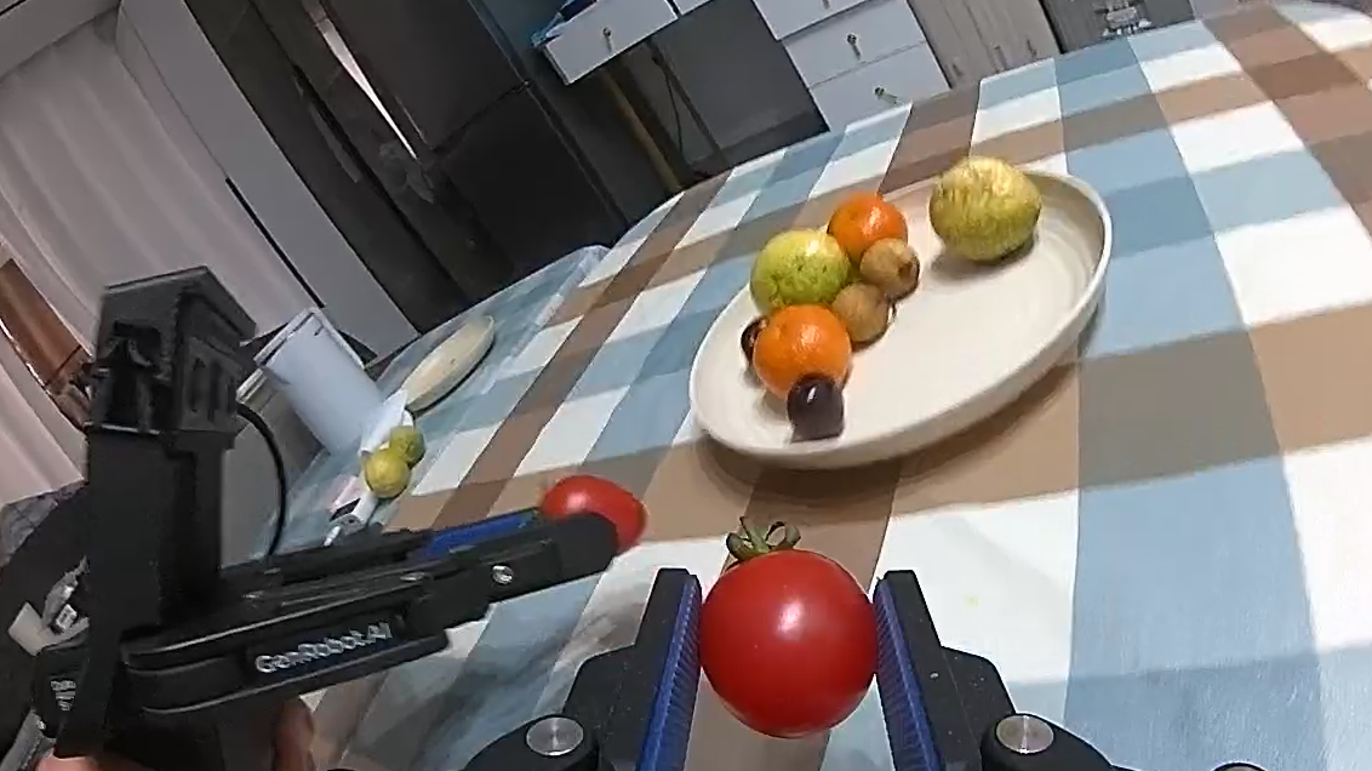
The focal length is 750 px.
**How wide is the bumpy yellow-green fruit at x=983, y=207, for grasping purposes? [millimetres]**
59

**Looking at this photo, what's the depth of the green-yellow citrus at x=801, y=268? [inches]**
15.4

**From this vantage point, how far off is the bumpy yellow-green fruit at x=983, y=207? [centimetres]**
35.7

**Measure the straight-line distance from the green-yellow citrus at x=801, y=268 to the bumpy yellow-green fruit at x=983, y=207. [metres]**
0.101

